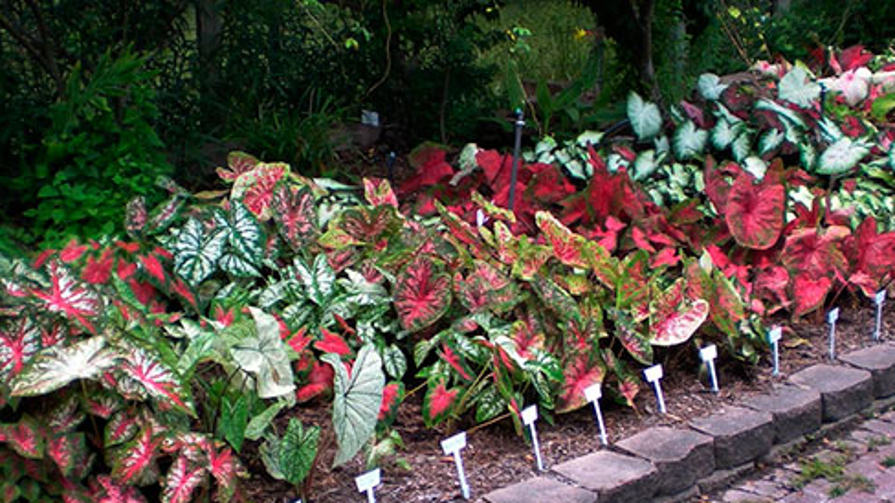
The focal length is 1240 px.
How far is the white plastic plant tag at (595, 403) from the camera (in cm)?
365.0
